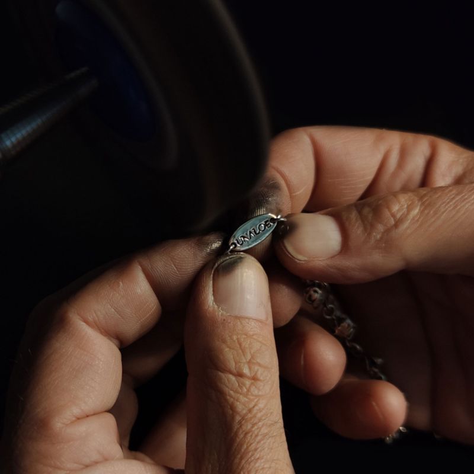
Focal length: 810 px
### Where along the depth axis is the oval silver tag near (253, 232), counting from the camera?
19.9 centimeters

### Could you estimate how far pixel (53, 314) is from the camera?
20.8 centimeters

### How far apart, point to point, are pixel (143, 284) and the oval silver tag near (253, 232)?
3.4 centimeters

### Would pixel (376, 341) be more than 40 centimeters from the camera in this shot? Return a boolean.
false

